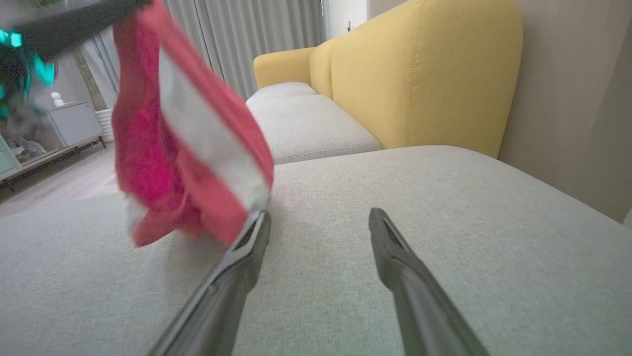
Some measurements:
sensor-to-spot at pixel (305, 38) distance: 323.6 cm
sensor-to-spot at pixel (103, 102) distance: 273.9 cm
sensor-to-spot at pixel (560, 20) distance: 48.6 cm
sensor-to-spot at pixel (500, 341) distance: 16.6 cm
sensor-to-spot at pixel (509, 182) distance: 34.2 cm
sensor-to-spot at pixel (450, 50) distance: 53.7 cm
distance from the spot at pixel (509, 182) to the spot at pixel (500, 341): 26.0 cm
